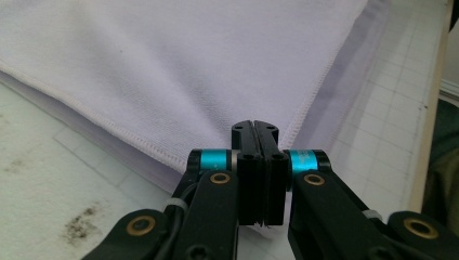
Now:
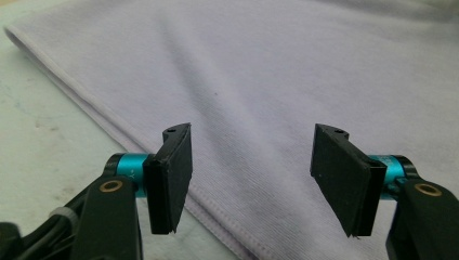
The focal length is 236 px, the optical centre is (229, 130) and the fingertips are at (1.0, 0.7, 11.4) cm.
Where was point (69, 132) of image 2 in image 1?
[14, 117]
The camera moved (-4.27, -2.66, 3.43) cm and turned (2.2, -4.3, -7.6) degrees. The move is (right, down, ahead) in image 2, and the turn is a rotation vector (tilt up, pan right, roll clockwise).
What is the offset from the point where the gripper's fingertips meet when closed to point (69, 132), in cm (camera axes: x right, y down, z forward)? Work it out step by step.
Match in image 1: (14, 117)
Lens distortion: small
Without the rotation = (14, 117) rotated by (-2.2, 4.3, 7.6) degrees = (48, 101)
Disparity in y = 101 - 132 = -31 px
Pixels from centre = 101 - 130 = -29 px
Depth = (focal length · move down - pixels from centre · move ahead) / disparity = (236 · (-2.66) - (-29) · 3.43) / (-31) = (-627.76 - (-99.47)) / (-31) = -528.29 / (-31) = 17.0 cm
Right of the camera = (x - centre x) · depth / focal length = (69 - 229) · 17.0 / 236 = -11.5 cm
Down from the camera = (y - centre y) · depth / focal length = (132 - 130) · 17.0 / 236 = 0.1 cm
From the fingertips = (right, down, depth) - fingertips = (-11.5, 0.1, 17.0) - (1.0, 0.7, 11.4) = (-12.5, -0.6, 5.6) cm
Is that point where the fingertips would close? no
